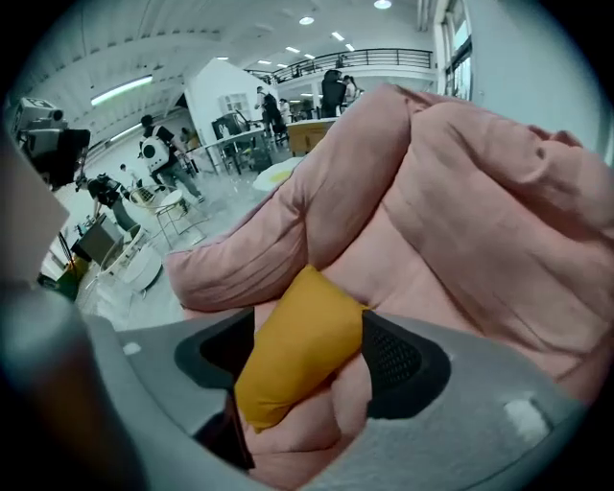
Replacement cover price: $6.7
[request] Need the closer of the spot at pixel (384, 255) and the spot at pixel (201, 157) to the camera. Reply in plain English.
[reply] Of the two, the spot at pixel (384, 255) and the spot at pixel (201, 157), the one nearest the camera is the spot at pixel (384, 255).
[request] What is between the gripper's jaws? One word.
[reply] Pillow
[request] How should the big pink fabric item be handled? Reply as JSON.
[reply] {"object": "big pink fabric item", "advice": "Grip a fold of the fabric gently and avoid snagging or tearing it."}
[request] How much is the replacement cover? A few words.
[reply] It costs $6.7
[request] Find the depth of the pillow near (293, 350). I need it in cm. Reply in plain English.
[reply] Looking through the camera, the pillow near (293, 350) is about 20.9 centimeters away.
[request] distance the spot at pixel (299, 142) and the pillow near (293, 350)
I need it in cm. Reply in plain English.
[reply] The real-world distance between the spot at pixel (299, 142) and the pillow near (293, 350) is approximately 212.9 centimeters.
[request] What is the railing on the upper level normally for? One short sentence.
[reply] It keeps people from falling off the edge.
